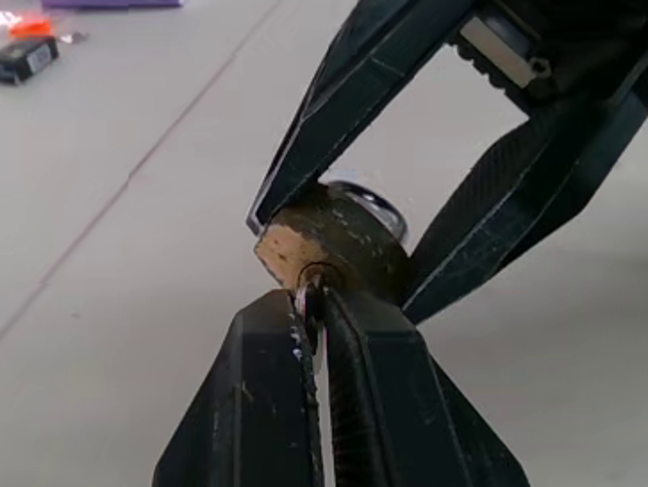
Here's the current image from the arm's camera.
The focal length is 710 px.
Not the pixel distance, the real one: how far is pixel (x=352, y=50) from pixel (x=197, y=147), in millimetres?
249
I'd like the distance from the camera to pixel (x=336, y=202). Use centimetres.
11.7
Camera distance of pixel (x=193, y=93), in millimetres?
408
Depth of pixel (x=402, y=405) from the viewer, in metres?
0.069
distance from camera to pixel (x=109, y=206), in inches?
12.7
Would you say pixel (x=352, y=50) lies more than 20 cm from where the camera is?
No
